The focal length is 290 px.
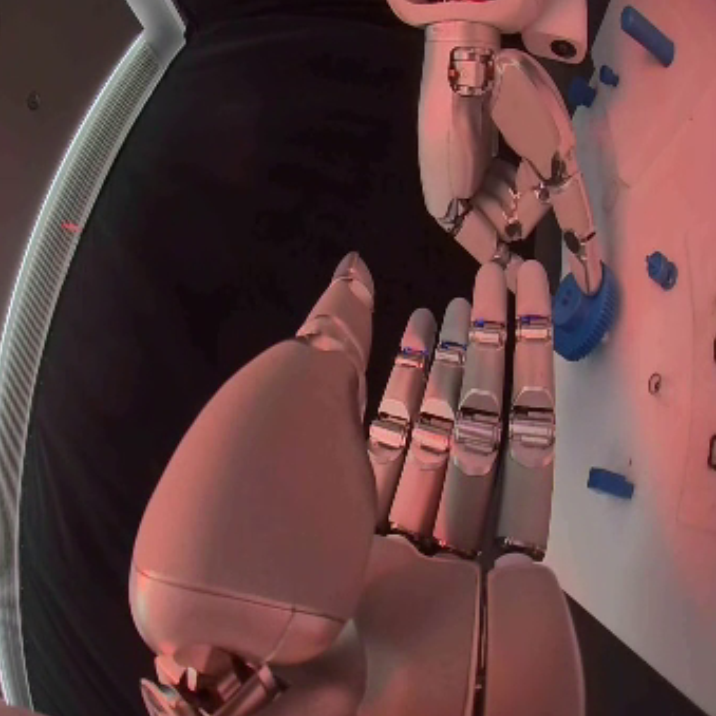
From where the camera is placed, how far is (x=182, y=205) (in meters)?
0.729

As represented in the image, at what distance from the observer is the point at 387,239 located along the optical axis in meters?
0.650

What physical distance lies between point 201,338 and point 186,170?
1.566ft

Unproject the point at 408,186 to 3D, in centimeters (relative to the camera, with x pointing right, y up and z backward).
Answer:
(12.9, 33.4, -66.1)

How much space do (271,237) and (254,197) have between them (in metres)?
0.122

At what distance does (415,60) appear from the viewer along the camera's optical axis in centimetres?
71.8

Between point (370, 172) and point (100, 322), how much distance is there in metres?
0.937

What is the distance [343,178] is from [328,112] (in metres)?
0.203

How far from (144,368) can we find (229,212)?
1.404ft

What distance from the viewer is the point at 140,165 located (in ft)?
2.613

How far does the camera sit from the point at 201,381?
25.69 inches

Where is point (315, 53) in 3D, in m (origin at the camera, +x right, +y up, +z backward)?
(-0.117, 0.807, -0.749)

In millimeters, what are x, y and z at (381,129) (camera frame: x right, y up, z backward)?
(72, 490, -691)

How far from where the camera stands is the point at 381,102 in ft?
2.309

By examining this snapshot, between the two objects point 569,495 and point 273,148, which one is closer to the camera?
point 569,495

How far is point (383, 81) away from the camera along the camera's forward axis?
71.4 centimetres

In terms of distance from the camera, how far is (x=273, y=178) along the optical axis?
70.2 cm

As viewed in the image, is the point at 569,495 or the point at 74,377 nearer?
the point at 569,495

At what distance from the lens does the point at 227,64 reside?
796 millimetres

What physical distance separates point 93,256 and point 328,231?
0.926 m
